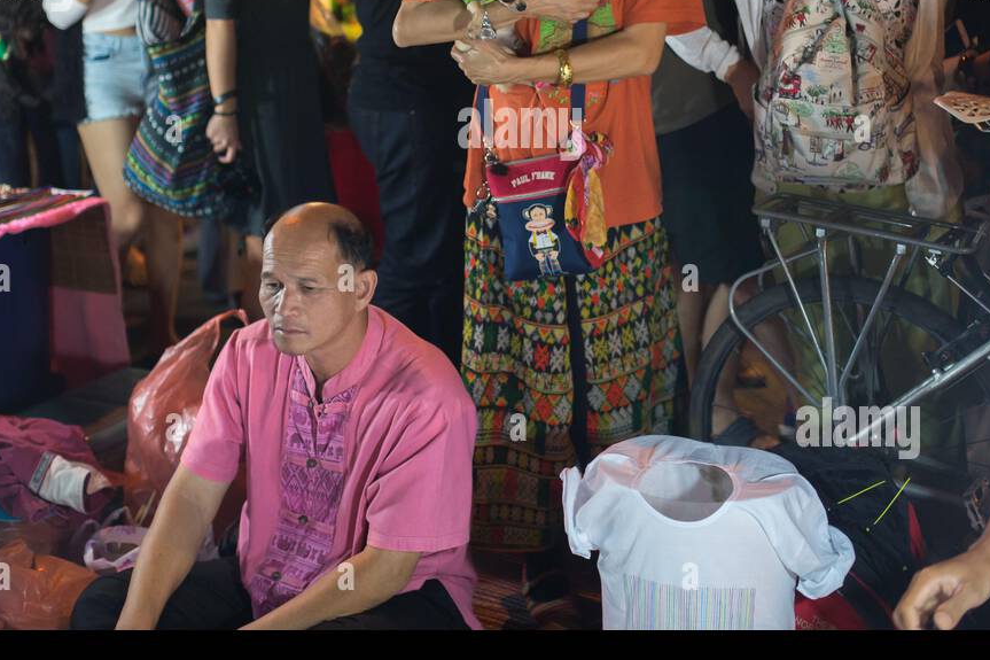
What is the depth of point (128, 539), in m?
3.119
